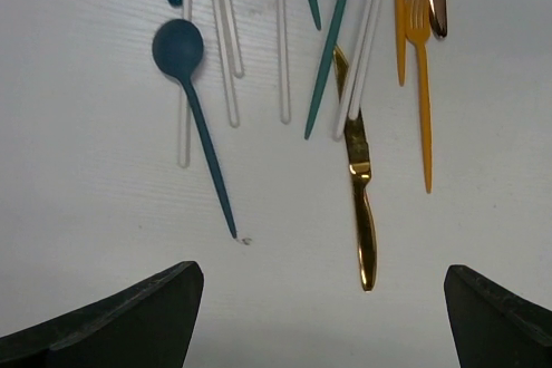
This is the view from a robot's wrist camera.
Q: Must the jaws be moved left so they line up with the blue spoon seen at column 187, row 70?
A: yes
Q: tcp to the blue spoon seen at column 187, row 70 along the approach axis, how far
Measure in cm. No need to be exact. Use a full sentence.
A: Measured along the approach axis, the fingertips are short of the blue spoon seen at column 187, row 70 by 21 cm.
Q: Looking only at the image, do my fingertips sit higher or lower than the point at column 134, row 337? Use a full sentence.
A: The fingertips are higher in the image.
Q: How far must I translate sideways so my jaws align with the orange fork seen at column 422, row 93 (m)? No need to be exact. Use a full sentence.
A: The horizontal offset in the image from the tool tip to the orange fork seen at column 422, row 93 is 0.08 m to the right.
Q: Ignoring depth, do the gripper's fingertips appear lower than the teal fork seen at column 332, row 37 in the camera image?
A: Yes.
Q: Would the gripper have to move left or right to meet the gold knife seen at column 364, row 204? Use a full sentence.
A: For alignment with the gold knife seen at column 364, row 204, the direction of travel is right.
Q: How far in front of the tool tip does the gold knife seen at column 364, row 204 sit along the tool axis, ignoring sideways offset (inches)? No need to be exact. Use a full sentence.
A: Measured along the approach axis, the fingertips are short of the gold knife seen at column 364, row 204 by 7 in.
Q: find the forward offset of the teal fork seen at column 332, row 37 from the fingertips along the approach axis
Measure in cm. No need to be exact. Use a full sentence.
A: The teal fork seen at column 332, row 37 lies ahead of the gripper tips, along the gripper axis, by 26 cm.
